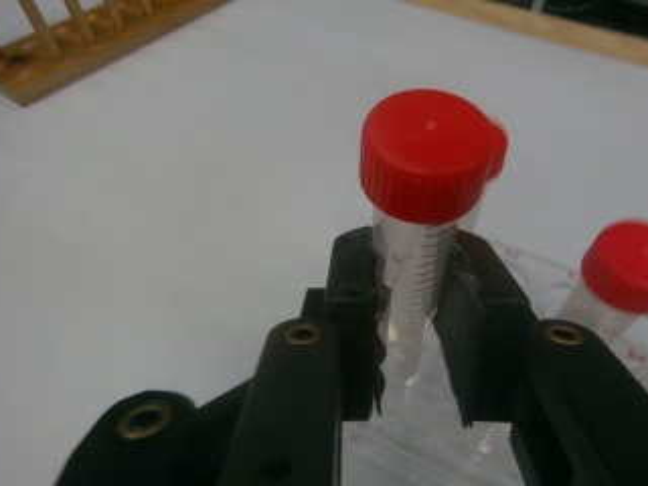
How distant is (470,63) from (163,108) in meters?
0.259

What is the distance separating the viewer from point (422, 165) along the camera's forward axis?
0.203ft

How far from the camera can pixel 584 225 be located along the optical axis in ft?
0.851

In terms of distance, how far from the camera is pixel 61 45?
38.3 cm

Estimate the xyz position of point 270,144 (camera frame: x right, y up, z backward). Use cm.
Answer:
(-3.8, 7.0, -32.1)

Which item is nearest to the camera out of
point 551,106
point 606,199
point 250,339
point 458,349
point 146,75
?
point 458,349

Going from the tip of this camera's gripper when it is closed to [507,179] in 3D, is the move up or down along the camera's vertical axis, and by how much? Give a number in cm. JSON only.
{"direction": "up", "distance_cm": 5.0}

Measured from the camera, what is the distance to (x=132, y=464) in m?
0.054

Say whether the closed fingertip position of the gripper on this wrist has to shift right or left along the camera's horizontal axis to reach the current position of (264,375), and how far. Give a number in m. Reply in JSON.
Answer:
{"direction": "left", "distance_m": 0.027}

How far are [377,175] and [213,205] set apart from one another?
9.18 inches

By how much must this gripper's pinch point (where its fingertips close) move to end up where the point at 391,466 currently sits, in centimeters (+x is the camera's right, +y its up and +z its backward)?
(1.0, -8.9, -7.3)

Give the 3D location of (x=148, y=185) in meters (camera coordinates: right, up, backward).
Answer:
(-0.114, 0.038, -0.301)

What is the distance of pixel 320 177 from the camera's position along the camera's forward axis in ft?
0.977

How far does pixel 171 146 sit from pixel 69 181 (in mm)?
68

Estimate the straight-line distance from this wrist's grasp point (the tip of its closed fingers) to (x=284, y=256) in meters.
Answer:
0.154

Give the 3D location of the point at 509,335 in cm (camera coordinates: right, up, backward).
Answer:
(3.2, -1.6, -7.3)

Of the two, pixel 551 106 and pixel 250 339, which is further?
pixel 551 106

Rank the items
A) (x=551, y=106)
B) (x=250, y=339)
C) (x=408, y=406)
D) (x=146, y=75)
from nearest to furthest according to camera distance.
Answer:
(x=408, y=406) < (x=250, y=339) < (x=551, y=106) < (x=146, y=75)

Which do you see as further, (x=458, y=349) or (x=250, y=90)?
(x=250, y=90)

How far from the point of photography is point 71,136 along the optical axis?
0.336 meters

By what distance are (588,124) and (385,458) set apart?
28.5cm

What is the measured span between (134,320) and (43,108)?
8.72 inches

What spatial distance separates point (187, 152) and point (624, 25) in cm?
191.7

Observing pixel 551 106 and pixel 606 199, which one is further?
pixel 551 106

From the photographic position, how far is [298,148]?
31.6cm

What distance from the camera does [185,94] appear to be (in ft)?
1.190

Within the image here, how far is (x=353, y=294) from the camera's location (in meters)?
0.079
